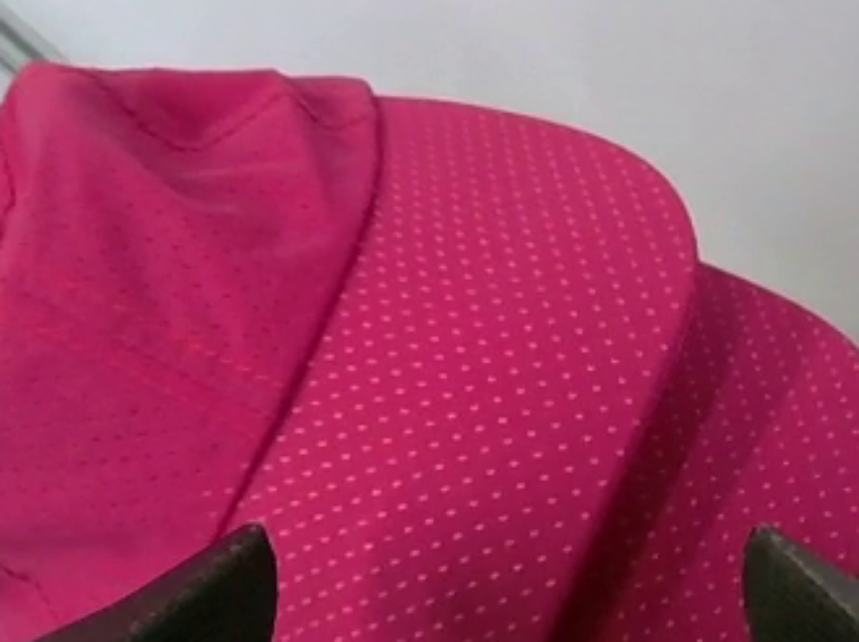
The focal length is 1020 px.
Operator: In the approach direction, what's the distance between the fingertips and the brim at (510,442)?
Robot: 3.3 centimetres.
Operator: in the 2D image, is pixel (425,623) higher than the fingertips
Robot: No.
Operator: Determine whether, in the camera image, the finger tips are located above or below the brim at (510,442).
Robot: Below.
